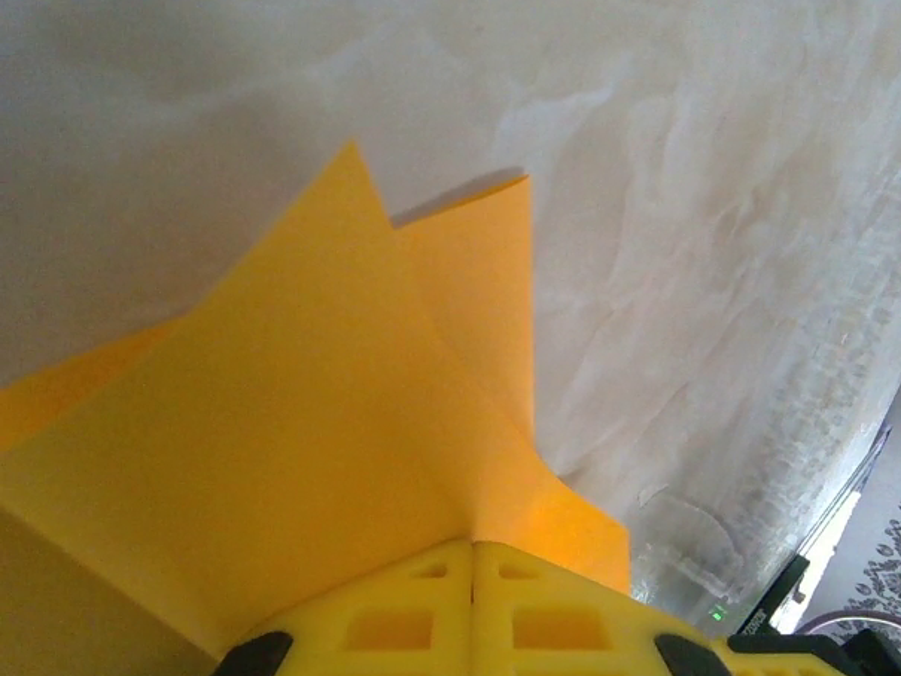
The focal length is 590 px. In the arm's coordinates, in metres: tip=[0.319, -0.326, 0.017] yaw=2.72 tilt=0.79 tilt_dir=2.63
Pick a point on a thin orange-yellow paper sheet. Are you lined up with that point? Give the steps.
Thin orange-yellow paper sheet: at (329, 423)
Where the gripper would land if lowered straight down: (463, 565)
Offset right in the picture ≈ -0.020 m
Offset up in the picture ≈ 0.039 m
Picture right, in the arm's axes = (cos(yaw), sin(yaw)) = (cos(2.72), sin(2.72)) = (-0.912, 0.409)
Picture up, in the arm's axes = (-sin(yaw), cos(yaw)) = (-0.409, -0.912)
Move = offset right × picture right + offset up × picture up = -0.020 × (-0.912, 0.409) + 0.039 × (-0.409, -0.912) = (0.002, -0.044) m
Goal = tip + move = (0.319, -0.326) + (0.002, -0.044) = (0.321, -0.370) m
Distance to move = √(0.002² + (-0.044)²) = 0.044 m
Lined up (within 0.02 m)? 0.044 ≥ 0.02, so no
